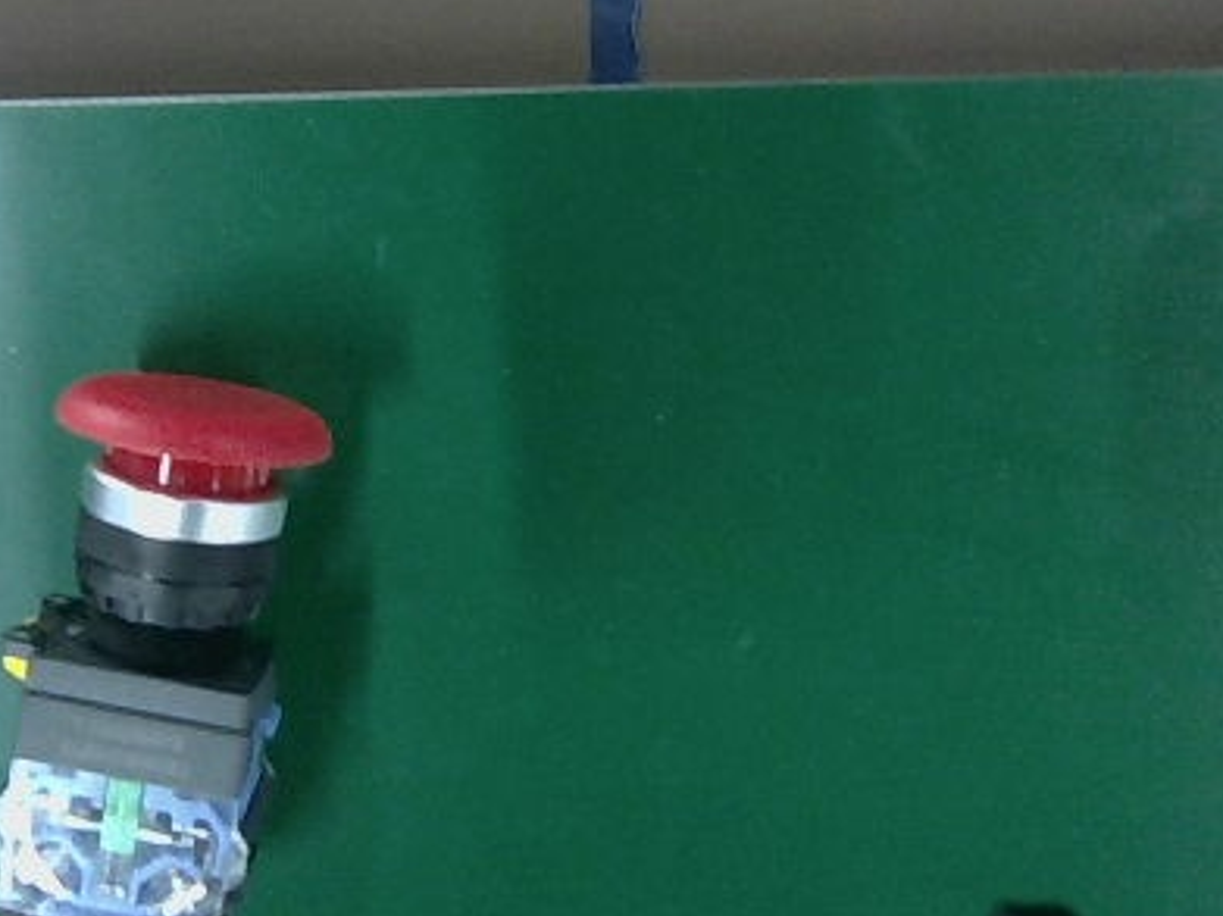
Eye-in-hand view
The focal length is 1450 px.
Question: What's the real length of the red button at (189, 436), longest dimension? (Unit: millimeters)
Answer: 39 mm

